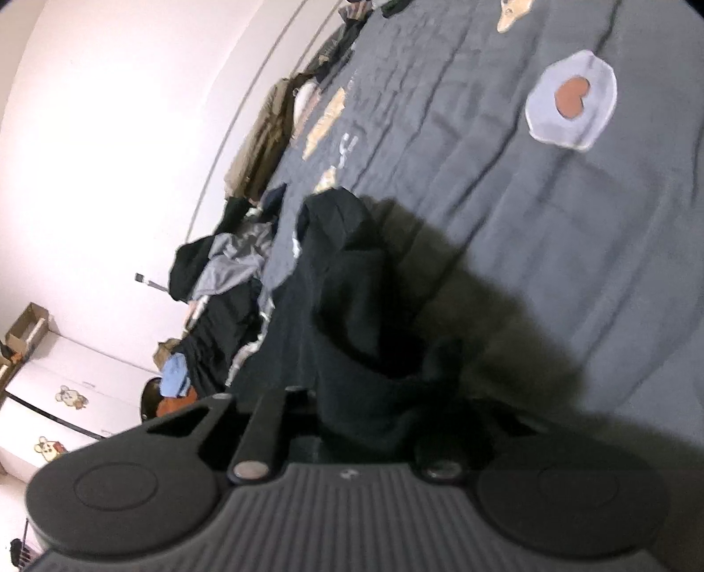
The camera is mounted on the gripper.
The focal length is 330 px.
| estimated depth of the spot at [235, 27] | 1283mm |
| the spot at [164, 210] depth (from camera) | 1685mm |
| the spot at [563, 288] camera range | 109mm |
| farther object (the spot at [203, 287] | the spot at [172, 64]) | the spot at [172, 64] |
